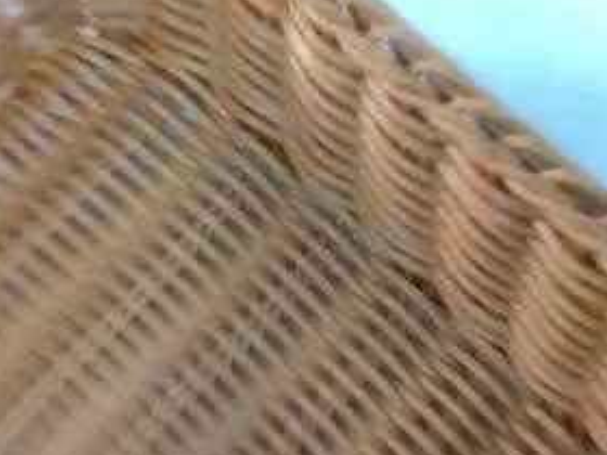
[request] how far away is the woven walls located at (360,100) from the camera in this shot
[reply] 11.4 inches
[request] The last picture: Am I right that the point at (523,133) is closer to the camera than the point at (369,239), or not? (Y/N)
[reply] Y
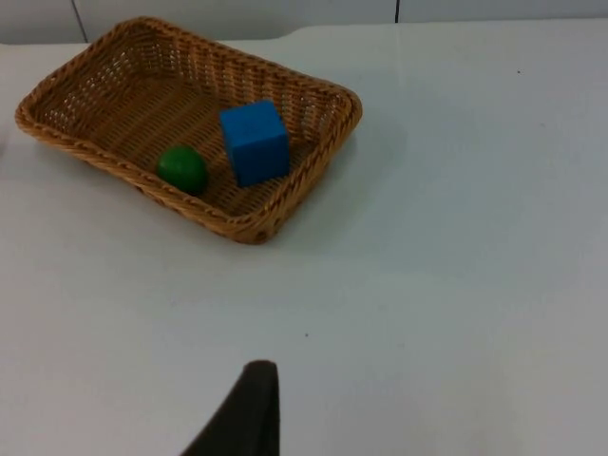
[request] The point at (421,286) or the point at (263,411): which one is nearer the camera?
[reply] The point at (263,411)
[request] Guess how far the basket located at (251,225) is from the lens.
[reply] 17.4 inches
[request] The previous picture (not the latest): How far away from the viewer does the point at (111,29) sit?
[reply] 13.4 inches
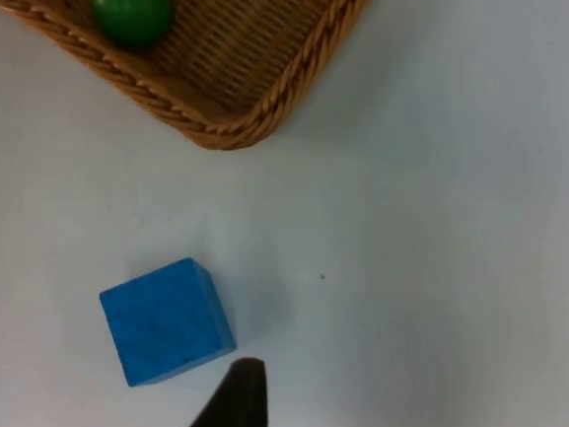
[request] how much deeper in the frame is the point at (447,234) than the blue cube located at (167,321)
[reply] 1.9 inches
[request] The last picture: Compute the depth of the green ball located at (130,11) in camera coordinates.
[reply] 13.5 inches
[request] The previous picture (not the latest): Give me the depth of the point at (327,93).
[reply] 21.2 inches
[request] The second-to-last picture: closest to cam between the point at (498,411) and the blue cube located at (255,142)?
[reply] The point at (498,411)
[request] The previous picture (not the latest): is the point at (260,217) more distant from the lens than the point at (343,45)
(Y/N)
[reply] N
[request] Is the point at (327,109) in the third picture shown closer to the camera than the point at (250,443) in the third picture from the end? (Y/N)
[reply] N
